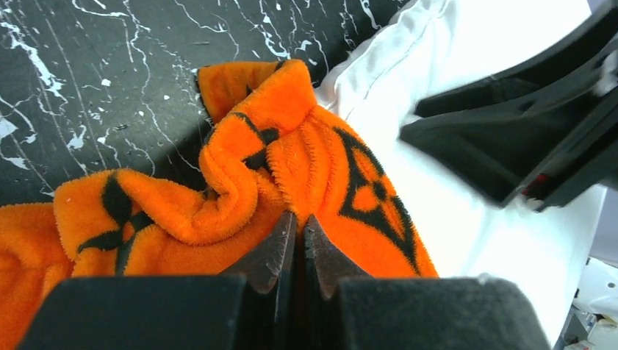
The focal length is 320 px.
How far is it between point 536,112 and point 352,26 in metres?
0.275

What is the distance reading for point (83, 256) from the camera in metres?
0.128

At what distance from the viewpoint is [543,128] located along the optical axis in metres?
0.176

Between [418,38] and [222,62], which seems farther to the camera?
[222,62]

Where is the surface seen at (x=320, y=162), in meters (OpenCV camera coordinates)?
(0.006, -0.006, 0.163)

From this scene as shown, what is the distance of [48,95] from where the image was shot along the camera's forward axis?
0.248 metres

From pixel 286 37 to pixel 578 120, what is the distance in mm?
274

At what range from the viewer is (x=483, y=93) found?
0.696ft

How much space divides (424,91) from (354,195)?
151 mm

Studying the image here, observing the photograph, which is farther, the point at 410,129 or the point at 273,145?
the point at 410,129

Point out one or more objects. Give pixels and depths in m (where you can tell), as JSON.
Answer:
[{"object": "plush orange pillowcase", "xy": [307, 160], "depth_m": 0.165}, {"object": "bare pillow", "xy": [498, 248]}]

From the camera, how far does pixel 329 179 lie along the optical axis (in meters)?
0.161

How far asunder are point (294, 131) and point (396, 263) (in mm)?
88

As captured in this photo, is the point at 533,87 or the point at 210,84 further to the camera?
the point at 210,84

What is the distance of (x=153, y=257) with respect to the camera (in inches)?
5.17

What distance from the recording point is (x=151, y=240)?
13.4 cm

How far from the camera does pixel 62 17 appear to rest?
0.249 meters

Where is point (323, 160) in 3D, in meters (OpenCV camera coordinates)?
(0.008, -0.007, 0.165)
